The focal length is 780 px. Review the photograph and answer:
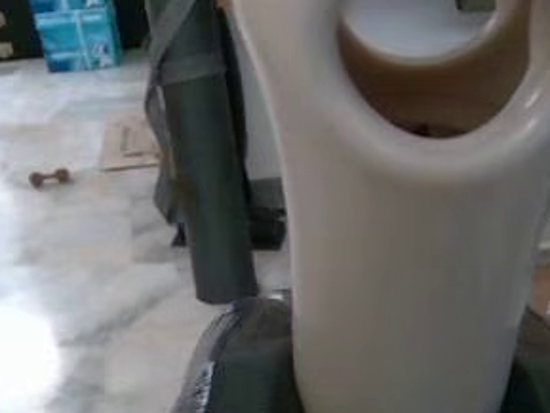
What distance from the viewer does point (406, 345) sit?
0.206ft

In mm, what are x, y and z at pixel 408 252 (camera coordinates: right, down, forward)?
(10, 4, 59)

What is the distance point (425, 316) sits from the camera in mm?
62

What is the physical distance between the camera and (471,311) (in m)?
0.062

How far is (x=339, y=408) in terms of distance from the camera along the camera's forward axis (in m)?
0.068

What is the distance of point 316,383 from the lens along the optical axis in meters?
0.069

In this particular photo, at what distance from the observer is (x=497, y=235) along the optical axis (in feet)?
0.196

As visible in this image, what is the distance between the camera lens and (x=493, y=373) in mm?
67

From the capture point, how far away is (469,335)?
6.3 centimetres

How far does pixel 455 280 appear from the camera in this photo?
0.061 m
